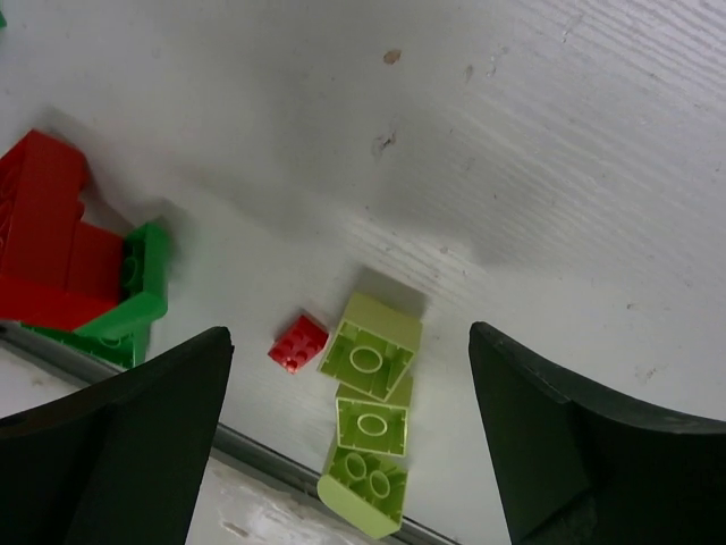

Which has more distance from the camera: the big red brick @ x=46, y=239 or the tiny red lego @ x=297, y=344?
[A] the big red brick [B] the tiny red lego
B
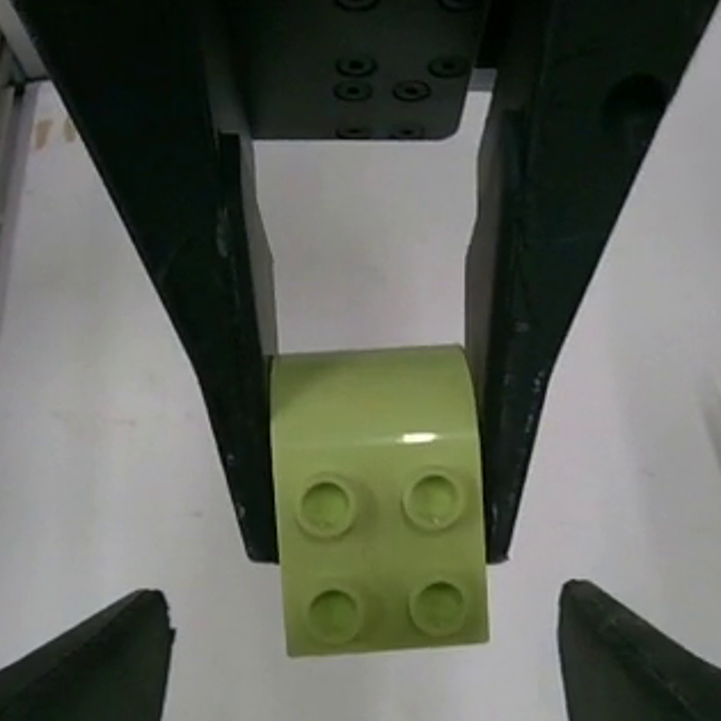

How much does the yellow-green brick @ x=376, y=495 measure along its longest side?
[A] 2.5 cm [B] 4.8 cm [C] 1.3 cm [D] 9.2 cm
B
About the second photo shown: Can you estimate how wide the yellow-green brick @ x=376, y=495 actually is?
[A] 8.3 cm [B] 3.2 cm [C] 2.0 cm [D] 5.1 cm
B
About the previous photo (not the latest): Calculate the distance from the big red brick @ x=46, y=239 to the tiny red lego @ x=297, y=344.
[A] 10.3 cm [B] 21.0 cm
A
